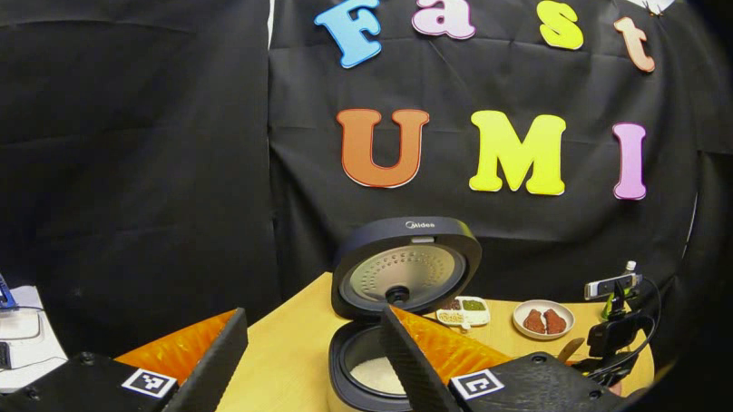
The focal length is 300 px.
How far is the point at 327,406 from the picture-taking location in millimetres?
381

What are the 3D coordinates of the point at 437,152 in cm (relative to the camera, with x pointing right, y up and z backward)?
(23.6, 19.2, -91.2)

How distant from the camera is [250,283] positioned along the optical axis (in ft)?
3.358

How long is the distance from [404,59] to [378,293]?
0.839 m

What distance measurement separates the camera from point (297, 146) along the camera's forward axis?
3.316ft

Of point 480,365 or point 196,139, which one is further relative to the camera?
point 196,139

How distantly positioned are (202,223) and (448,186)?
0.814 metres

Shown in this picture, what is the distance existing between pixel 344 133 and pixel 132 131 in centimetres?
69.0

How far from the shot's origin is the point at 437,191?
3.059ft

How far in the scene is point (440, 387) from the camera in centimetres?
7.8

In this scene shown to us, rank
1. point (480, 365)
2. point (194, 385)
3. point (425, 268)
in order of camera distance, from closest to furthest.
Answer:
point (194, 385) → point (480, 365) → point (425, 268)

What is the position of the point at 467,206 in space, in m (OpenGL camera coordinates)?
(0.334, -0.005, -0.913)

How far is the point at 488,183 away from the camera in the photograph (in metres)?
0.879

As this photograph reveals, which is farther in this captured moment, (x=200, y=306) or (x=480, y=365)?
(x=200, y=306)

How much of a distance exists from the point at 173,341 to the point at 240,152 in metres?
0.935

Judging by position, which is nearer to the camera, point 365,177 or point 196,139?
point 196,139

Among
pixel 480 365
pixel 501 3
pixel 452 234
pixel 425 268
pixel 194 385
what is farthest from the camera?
pixel 501 3

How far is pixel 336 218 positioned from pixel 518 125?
72.6 cm

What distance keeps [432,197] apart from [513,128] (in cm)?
37.5

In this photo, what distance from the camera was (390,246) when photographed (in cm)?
34.6

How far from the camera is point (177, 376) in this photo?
2.71 inches

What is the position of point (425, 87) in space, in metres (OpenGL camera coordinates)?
(0.206, 0.437, -0.873)

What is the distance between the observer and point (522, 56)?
0.739m
